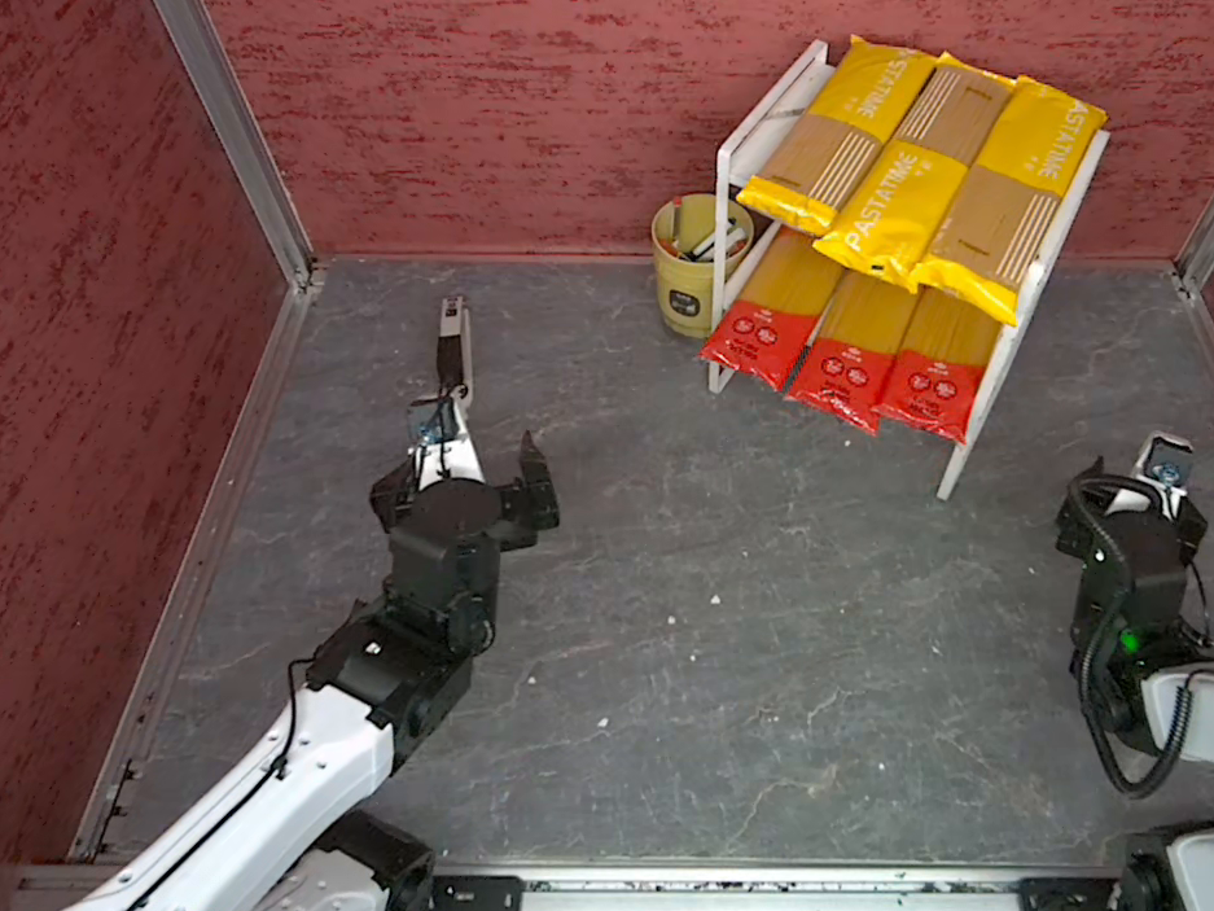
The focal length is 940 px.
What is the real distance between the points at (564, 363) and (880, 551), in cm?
42.9
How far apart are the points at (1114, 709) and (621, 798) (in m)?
0.418
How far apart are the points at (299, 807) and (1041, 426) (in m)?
0.845
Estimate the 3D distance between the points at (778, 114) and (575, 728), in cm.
60.1
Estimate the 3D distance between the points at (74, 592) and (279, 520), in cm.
19.7
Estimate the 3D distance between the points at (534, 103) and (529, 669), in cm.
61.5
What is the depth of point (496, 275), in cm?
121.9
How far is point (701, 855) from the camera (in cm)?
79.3
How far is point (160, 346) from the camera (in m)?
0.976
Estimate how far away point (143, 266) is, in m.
0.932
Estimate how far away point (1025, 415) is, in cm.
108.6
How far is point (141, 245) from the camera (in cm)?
93.3
